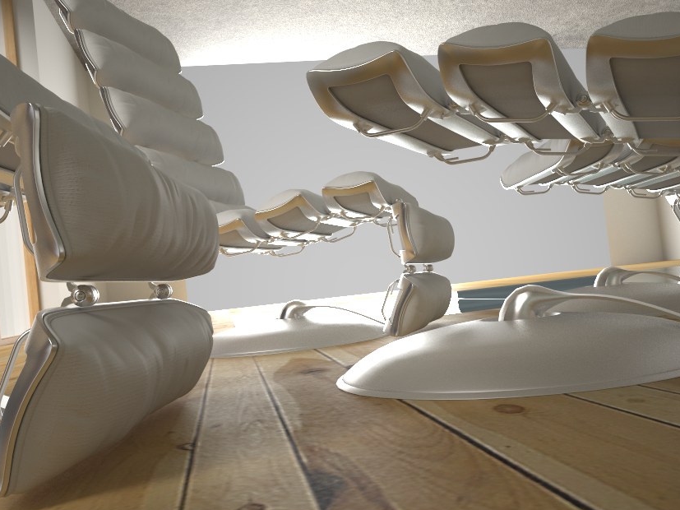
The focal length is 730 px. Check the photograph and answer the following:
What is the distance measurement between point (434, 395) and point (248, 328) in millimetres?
1038

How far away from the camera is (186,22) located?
6162mm

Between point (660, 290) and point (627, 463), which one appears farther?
point (660, 290)

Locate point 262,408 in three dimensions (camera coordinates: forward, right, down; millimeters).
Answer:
(897, -94, 188)

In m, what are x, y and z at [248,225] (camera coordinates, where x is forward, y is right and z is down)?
(1.69, -0.21, -0.07)

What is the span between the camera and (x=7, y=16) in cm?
498

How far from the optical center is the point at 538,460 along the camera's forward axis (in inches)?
20.5

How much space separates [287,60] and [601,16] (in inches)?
123

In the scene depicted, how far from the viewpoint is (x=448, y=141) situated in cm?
118

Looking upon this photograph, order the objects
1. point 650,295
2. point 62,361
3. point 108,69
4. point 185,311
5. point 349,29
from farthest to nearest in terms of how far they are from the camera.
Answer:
point 349,29, point 108,69, point 650,295, point 185,311, point 62,361

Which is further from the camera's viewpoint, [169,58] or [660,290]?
[169,58]

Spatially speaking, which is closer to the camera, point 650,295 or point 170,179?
point 170,179

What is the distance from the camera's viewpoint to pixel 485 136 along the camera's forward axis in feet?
3.75

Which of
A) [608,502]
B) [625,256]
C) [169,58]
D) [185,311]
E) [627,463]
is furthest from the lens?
[625,256]

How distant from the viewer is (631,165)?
169 cm

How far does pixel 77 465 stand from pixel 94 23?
4.82 ft

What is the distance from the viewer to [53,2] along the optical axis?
5.51 metres

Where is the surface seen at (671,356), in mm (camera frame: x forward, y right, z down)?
(818, 378, 116)

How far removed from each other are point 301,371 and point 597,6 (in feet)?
21.3

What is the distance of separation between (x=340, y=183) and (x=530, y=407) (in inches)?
37.8

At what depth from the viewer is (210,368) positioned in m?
1.46

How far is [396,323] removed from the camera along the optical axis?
156 centimetres

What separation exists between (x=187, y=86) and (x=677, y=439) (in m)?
1.88
